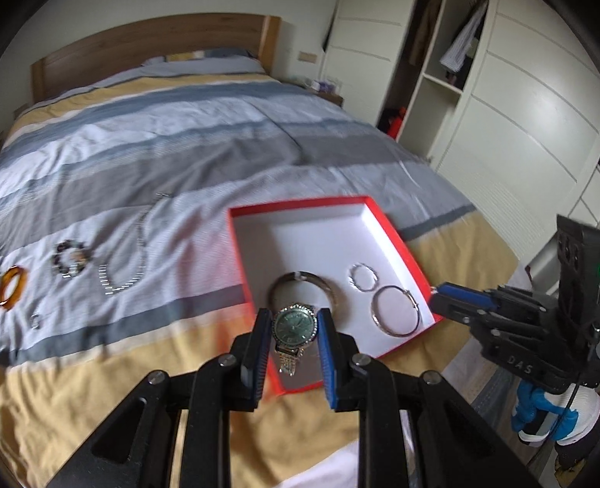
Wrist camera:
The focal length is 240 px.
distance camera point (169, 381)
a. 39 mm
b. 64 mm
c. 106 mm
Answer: b.
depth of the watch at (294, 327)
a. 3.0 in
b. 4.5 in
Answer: b.
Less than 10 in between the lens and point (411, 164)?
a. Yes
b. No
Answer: b.
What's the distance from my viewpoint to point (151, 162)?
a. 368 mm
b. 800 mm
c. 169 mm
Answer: a.
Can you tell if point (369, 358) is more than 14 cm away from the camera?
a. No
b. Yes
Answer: a.
